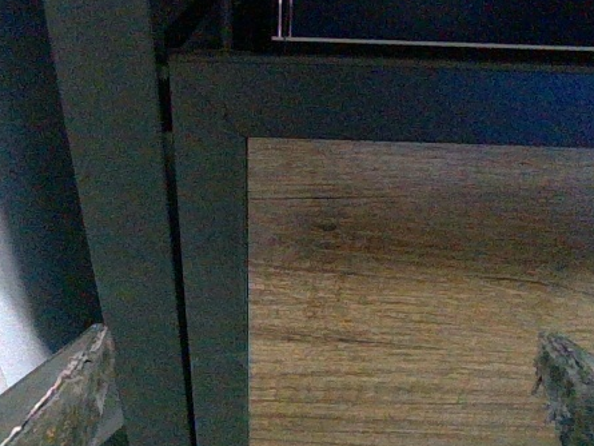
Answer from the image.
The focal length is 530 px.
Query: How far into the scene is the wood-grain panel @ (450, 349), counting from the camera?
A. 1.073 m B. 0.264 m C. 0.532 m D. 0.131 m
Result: B.
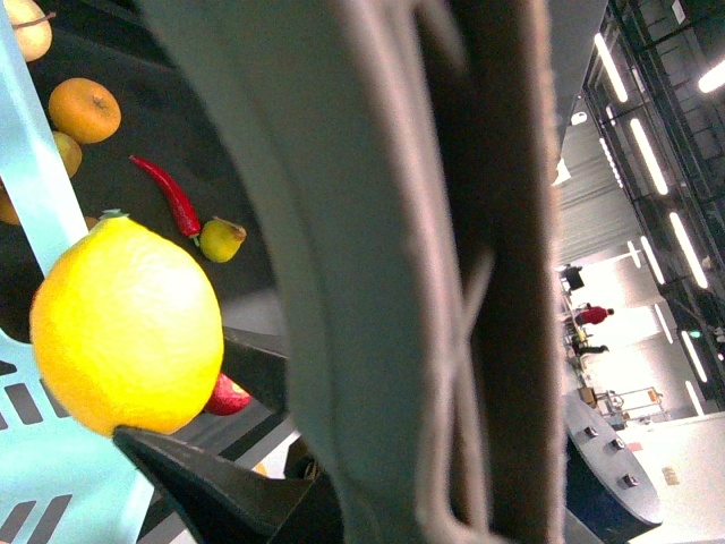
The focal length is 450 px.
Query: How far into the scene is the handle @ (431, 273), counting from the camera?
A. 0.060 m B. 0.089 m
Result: A.
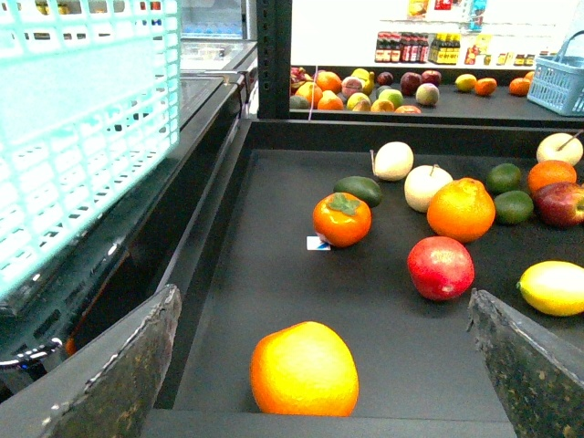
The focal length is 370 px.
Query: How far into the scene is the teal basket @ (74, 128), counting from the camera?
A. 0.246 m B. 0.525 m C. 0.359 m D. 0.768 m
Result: A.
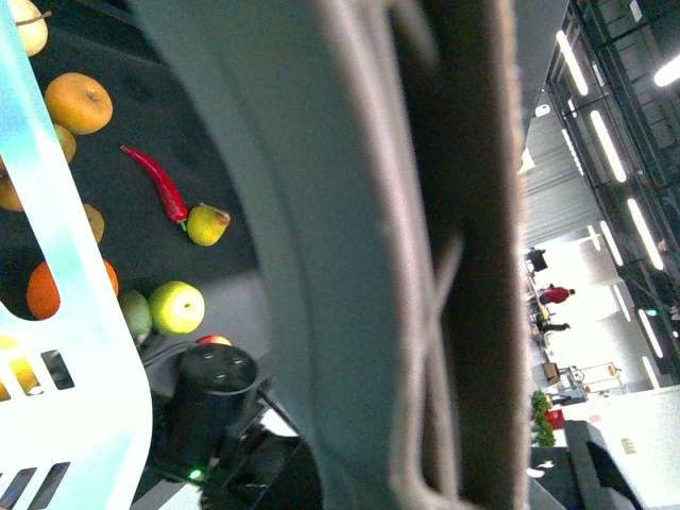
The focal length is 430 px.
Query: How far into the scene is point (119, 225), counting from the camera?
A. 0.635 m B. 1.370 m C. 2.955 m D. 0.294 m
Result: A.
